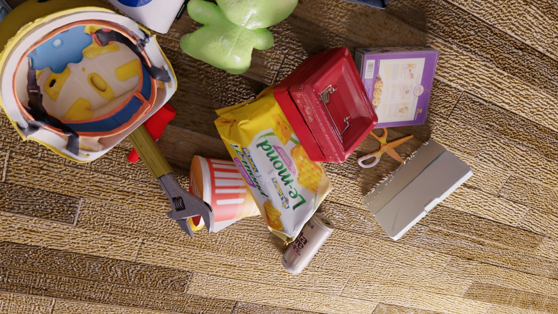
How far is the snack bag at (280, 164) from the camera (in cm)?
67.8
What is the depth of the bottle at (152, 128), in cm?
68.0
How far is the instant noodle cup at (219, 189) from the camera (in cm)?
72.4
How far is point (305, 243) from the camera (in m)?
0.834
